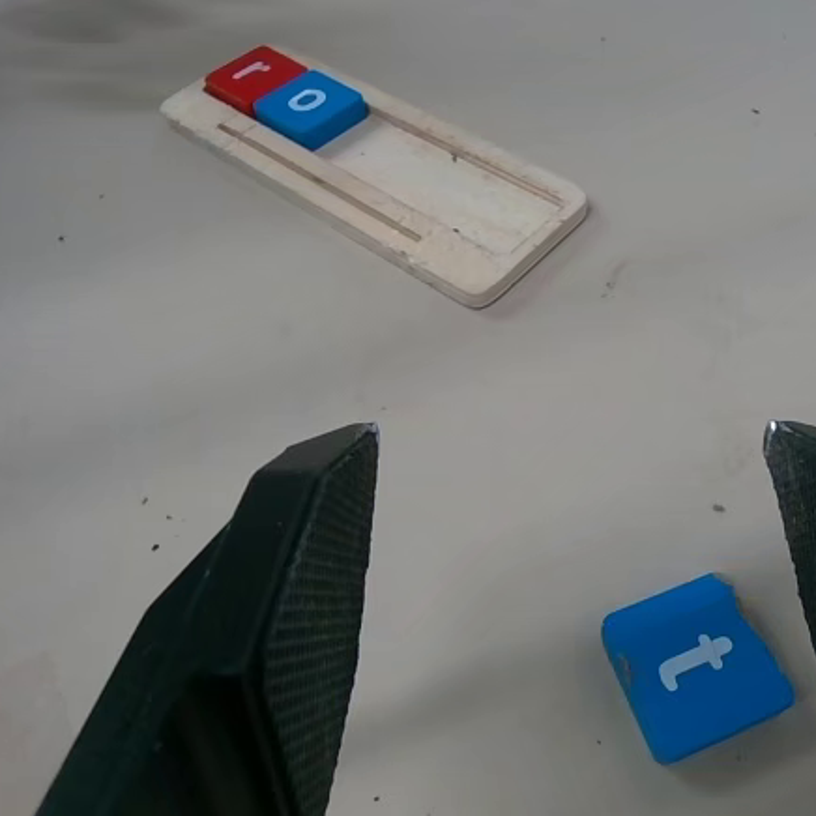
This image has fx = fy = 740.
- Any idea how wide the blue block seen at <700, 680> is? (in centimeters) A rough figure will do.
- about 3 cm
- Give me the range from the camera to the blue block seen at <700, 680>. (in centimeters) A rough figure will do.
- about 15 cm
